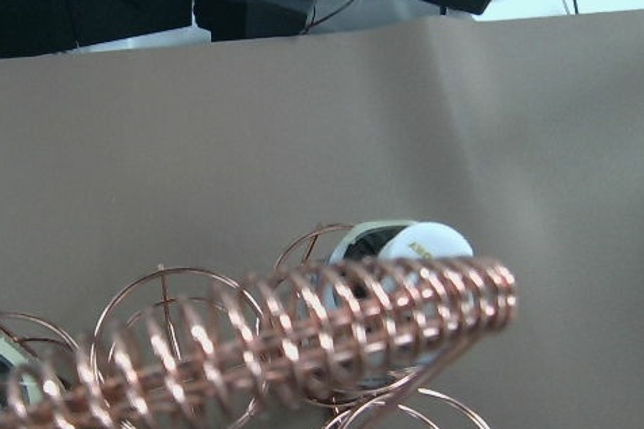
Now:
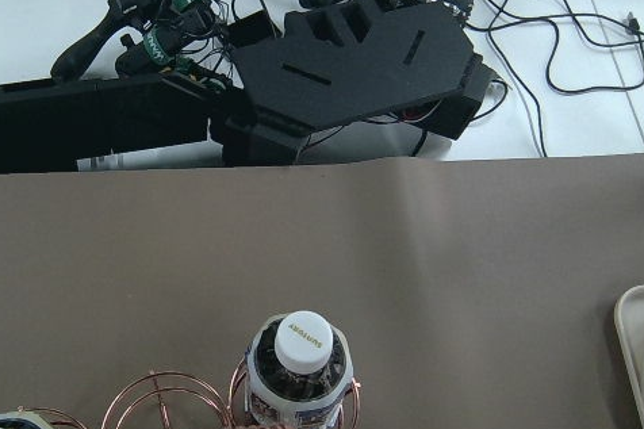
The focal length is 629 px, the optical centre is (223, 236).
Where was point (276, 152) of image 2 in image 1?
[279, 22]
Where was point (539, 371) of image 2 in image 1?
[619, 256]
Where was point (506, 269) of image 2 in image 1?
[568, 141]
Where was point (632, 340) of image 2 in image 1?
out of view
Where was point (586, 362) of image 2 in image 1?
out of view
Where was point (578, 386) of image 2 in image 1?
out of view
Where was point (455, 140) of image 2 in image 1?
[478, 15]
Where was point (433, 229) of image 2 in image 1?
[477, 99]
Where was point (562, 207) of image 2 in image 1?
[624, 67]
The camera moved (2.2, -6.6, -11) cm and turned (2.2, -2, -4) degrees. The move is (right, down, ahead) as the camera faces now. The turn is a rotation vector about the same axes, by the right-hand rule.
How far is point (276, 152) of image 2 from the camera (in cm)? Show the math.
In image 1: (279, 22)
Lens distortion: small
Without the rotation = (279, 22) rotated by (-2.2, 2, 4) degrees = (314, 53)
Shift in y = 53 - 152 = -99 px
Pixels from centre = 53 - 236 = -183 px
Depth = (focal length · move down - pixels from centre · move ahead) / shift = (629 · (-6.6) - (-183) · (-11)) / (-99) = (-4151.4 - 2013) / (-99) = -6164.4 / (-99) = 62.3 cm
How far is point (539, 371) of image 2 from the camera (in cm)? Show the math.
In image 1: (619, 256)
Lens distortion: small
Without the rotation = (619, 256) rotated by (-2.2, 2, 4) degrees = (648, 310)
Shift in x = 648 - 539 = 109 px
Pixels from centre = 648 - 223 = 425 px
Depth = (focal length · move right - pixels from centre · move ahead) / shift = (629 · 2.2 - 425 · (-11)) / 109 = (1383.8 - (-4675)) / 109 = 6058.8 / 109 = 55.6 cm
